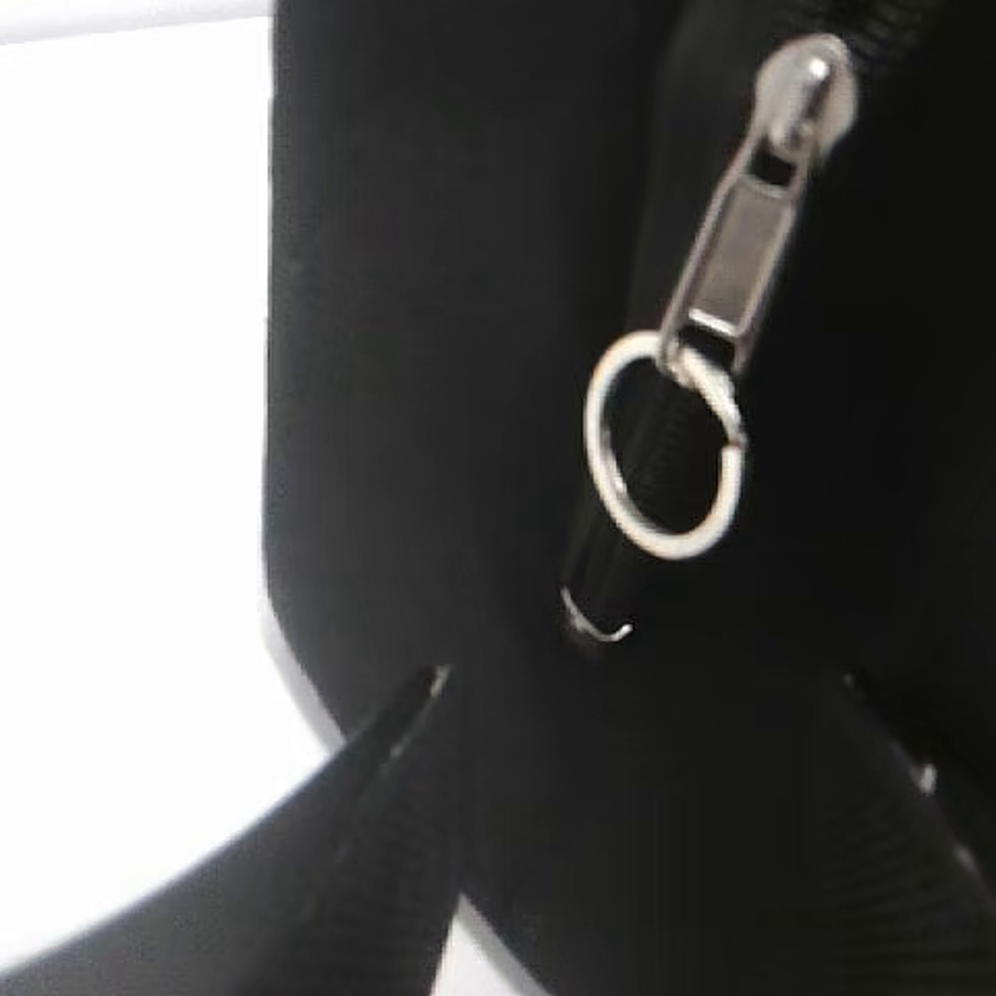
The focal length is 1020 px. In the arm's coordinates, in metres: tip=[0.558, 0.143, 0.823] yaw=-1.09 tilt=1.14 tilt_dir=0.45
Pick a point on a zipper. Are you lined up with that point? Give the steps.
Zipper: at (737, 260)
Spot straight below the gripper: (630, 836)
Error right in the image: about 0.004 m
Error up in the image: about 0.024 m
Image right, in the arm's axes = (cos(yaw), sin(yaw)) = (cos(-1.09), sin(-1.09)) = (0.462, -0.887)
Image up, in the arm's axes = (-sin(yaw), cos(yaw)) = (0.887, 0.462)
Move = error right * image right + error up * image up = 0.004 * (0.462, -0.887) + 0.024 * (0.887, 0.462) = (0.023, 0.008) m
New position = tip + move = (0.558, 0.143) + (0.023, 0.008) = (0.581, 0.151) m
Distance to move = sqrt(0.023^2 + 0.008^2) = 0.024 m
Lined up (within 0.02 m)? 0.024 >= 0.02, so no
